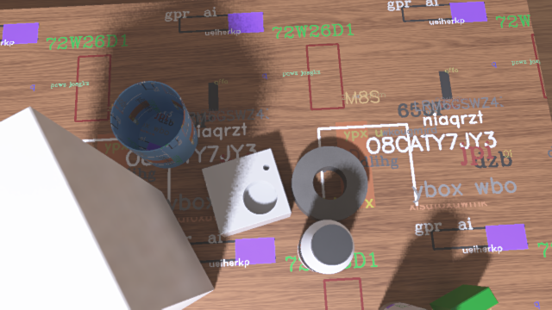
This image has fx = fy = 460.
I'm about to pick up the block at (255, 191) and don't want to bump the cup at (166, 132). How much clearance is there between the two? 25 mm
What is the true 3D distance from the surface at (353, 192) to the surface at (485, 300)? 140 mm
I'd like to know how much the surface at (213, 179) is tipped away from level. 0°
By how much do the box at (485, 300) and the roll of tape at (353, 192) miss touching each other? 106 mm
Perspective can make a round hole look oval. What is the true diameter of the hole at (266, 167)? 6 mm
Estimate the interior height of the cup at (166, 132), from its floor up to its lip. 71 mm
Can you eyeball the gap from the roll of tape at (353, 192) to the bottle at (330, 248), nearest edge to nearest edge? 4 mm
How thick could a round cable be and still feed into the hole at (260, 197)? 31 mm
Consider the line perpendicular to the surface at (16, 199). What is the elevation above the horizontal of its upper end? 90°
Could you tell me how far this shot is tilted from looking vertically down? 14°
